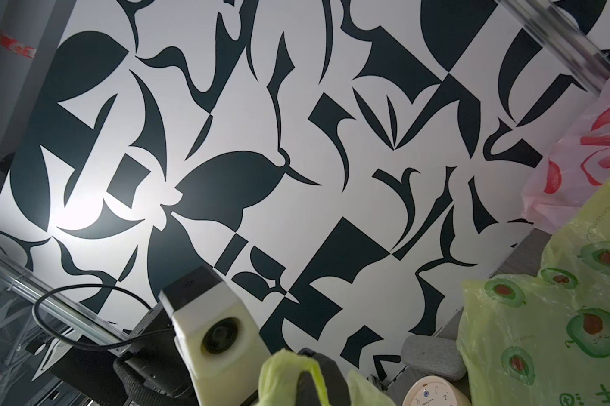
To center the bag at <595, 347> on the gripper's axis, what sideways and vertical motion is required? right 35.4 centimeters, down 19.9 centimeters
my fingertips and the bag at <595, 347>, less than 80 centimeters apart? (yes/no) yes
